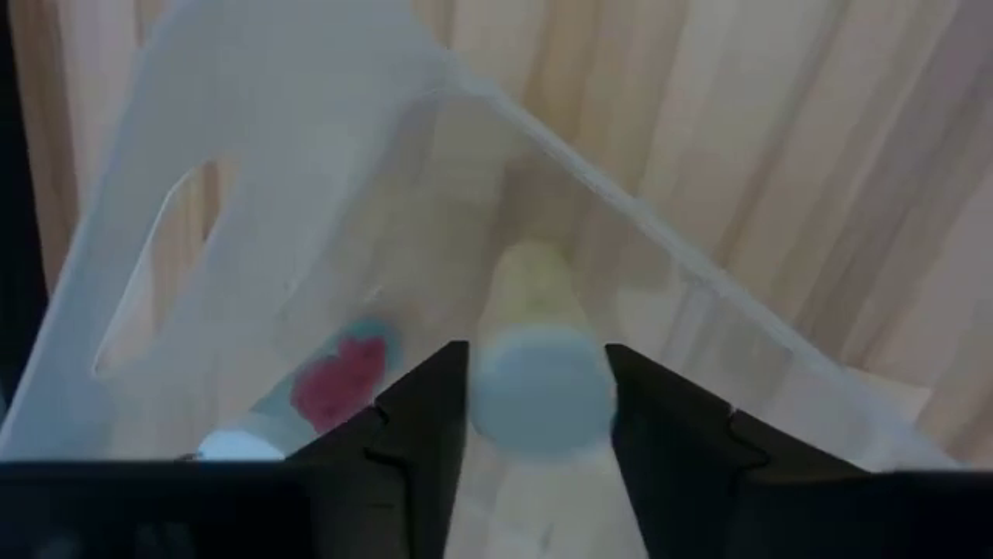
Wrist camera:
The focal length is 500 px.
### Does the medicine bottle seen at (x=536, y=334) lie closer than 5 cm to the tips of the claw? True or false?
True

